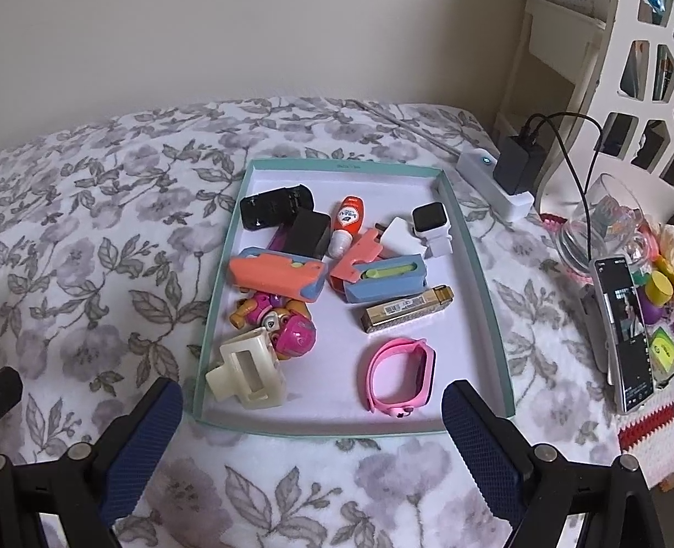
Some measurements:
The estimated depth of pixel x=506, y=381 from the camera is 23.1 cm.
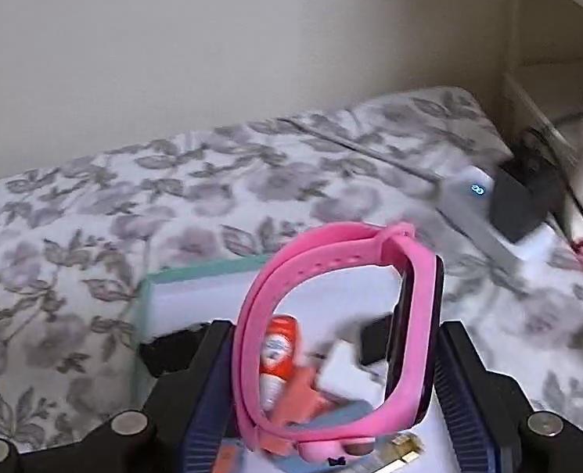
The estimated depth of pixel x=404, y=35 from the camera is 56.3 cm.
